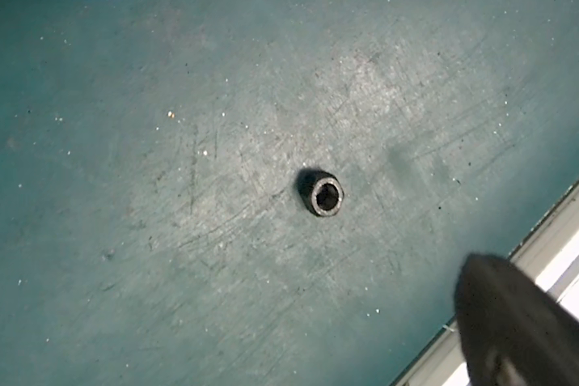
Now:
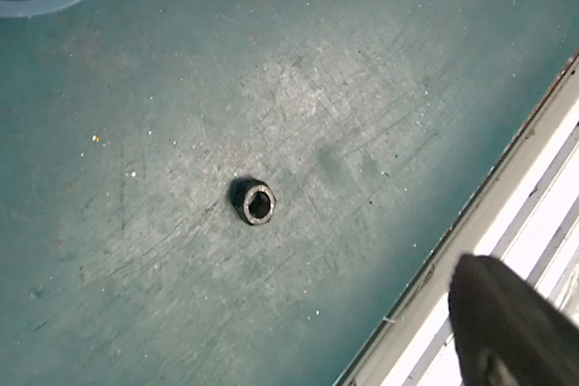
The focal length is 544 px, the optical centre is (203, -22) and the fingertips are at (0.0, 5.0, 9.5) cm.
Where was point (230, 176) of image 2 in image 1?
[299, 165]
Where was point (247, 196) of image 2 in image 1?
[315, 187]
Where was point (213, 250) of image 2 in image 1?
[278, 236]
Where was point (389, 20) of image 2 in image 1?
[472, 24]
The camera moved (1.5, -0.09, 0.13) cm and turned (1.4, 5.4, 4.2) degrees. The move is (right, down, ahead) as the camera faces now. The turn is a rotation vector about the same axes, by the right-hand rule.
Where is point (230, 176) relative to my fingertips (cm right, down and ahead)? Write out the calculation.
Match in image 1: (299, 165)
Lens distortion: small
Corrected for the turn = (299, 165) rotated by (-1.4, -5.4, -4.2) degrees = (261, 172)
Parallax in x = 261 - 230 = 31 px
Pixels from centre = 261 - 203 = 58 px
Depth = (focal length · move right - pixels from centre · move ahead) / parallax = (544 · 1.5 - 58 · 0.13) / 31 = (816 - 7.54) / 31 = 808.46 / 31 = 26.1 cm
Right of the camera ≈ 1.3 cm
Down from the camera ≈ 8.9 cm
Offset = (right, down, depth) - fingertips = (1.3, 8.9, 26.1) - (0.0, 5.0, 9.5) = (1.3, 3.9, 16.6) cm
Between the fingers? no
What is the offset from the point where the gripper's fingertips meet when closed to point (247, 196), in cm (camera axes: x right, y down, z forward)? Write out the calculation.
Match in image 1: (315, 187)
Lens distortion: small
Corrected for the turn = (315, 187) rotated by (-1.4, -5.4, -4.2) degrees = (279, 192)
Parallax in x = 279 - 247 = 32 px
Pixels from centre = 279 - 203 = 76 px
Depth = (focal length · move right - pixels from centre · move ahead) / parallax = (544 · 1.5 - 76 · 0.13) / 32 = (816 - 9.88) / 32 = 806.12 / 32 = 25.2 cm
Right of the camera ≈ 2.1 cm
Down from the camera ≈ 9.4 cm
Offset = (right, down, depth) - fingertips = (2.1, 9.4, 25.2) - (0.0, 5.0, 9.5) = (2.1, 4.4, 15.7) cm
Between the fingers? no
